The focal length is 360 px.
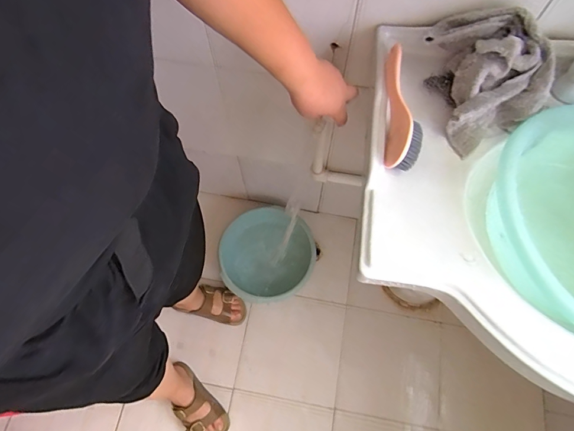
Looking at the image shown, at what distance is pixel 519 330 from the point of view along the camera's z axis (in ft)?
1.303

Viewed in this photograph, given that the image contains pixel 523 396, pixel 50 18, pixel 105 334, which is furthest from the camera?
pixel 523 396

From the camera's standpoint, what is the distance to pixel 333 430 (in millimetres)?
1025

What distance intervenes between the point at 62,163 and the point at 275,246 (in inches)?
38.98

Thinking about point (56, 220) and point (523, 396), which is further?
point (523, 396)

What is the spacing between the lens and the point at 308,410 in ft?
3.425

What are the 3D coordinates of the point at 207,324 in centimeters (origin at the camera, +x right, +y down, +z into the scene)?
(-24.8, 33.9, 111.0)

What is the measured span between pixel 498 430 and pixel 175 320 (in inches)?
39.62

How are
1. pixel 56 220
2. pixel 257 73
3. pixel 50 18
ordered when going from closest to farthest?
pixel 50 18 → pixel 56 220 → pixel 257 73

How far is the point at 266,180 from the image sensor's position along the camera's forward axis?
1091 mm

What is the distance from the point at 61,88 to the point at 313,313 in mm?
1061

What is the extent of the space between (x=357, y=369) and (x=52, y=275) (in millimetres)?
1064

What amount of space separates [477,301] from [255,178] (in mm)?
784

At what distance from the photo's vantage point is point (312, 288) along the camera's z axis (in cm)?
116.2

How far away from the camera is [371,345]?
112.1 cm

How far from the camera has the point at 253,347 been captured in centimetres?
109.3

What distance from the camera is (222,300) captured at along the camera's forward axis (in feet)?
3.594

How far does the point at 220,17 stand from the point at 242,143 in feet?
1.883

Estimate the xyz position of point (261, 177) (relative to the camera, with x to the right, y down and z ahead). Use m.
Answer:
(-0.077, -0.115, 1.087)

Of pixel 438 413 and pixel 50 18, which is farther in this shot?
pixel 438 413

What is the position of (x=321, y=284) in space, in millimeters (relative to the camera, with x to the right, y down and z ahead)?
(112, 226, 1170)

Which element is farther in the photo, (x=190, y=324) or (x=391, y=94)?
(x=190, y=324)

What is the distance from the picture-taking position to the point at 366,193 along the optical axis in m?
0.473
